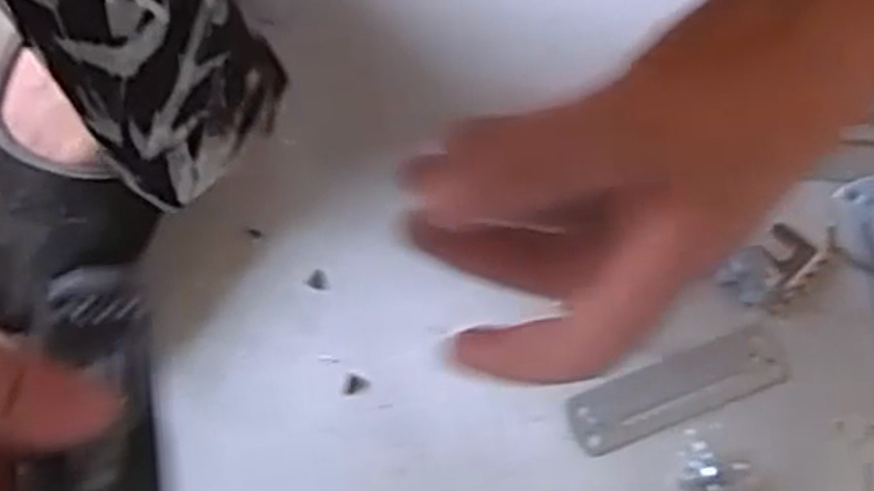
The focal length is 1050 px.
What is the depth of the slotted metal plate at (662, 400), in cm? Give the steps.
Opposite edges: (570, 432), (776, 349)
True span ≈ 9.7 cm
Span in pixels = √((776 − 570)² + (432 − 349)²) = 222 px
Depth = focal length × true span ÷ span in pixels = 1050 × 9.7 ÷ 222 = 45.9 cm
